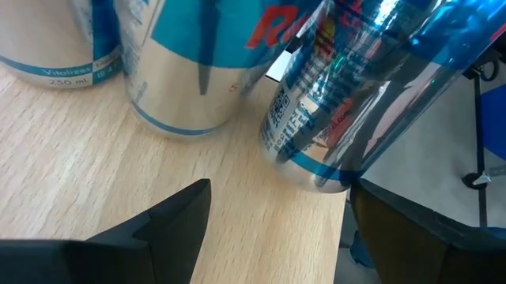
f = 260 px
In the end effector's own frame, reaching the can at <389, 50> takes a move of 1.1 inches to the right, 2.2 inches up and 0.7 inches back.
